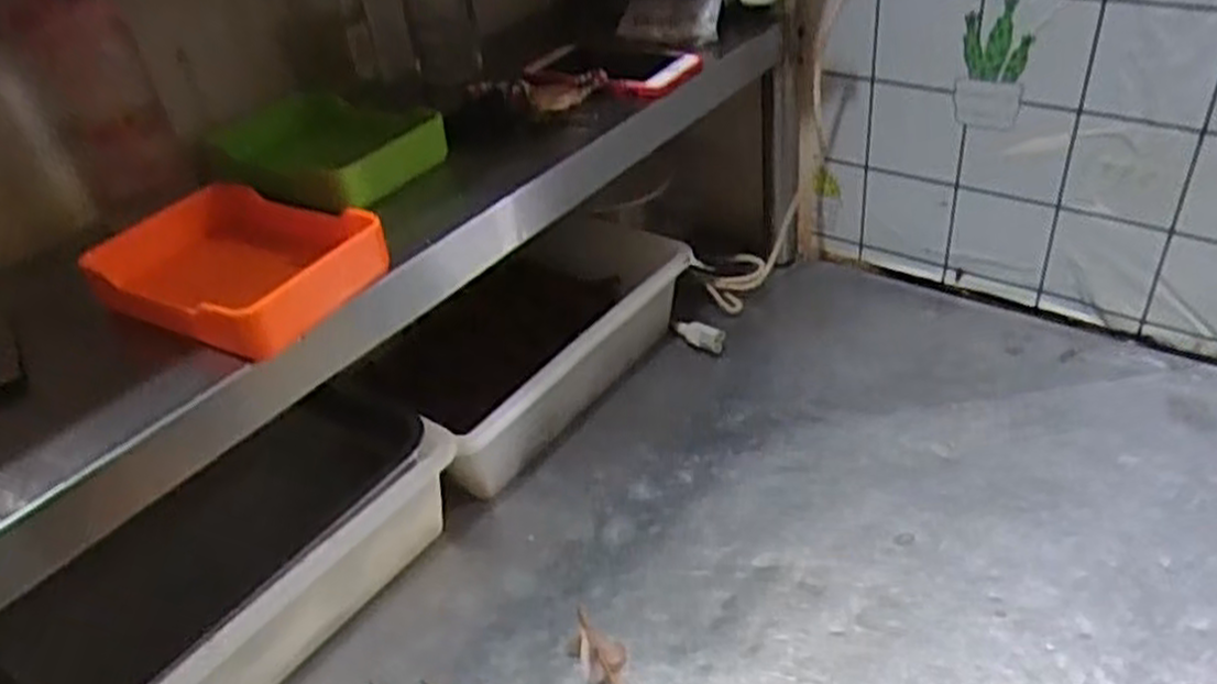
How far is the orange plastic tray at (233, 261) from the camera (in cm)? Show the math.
Endpoints: (95, 245), (353, 295)
Real span ≈ 17.2 cm
Span in the image = sqrt((353 - 95)^2 + (295 - 245)^2) = 263 px
Focal length ≈ 880 px
Depth = focal length * real span / span in the image = 880 * 17.2 / 263 = 57.6 cm
